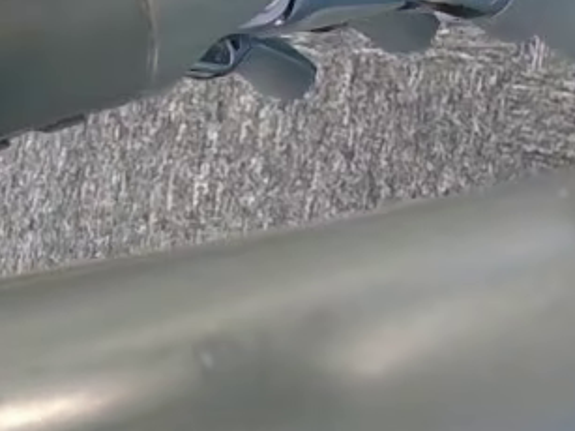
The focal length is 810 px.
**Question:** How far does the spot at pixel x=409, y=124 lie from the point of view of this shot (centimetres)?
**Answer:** approximately 42.7 cm

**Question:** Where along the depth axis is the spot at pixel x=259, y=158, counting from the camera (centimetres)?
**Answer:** approximately 44.9 cm

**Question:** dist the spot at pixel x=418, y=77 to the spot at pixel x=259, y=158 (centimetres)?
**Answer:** approximately 9.7 cm

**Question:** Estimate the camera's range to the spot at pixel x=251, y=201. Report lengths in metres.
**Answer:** approximately 0.445 m

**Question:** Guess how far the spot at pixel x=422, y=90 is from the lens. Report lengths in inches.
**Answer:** approximately 16.9 in

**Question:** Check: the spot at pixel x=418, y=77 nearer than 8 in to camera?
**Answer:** nope

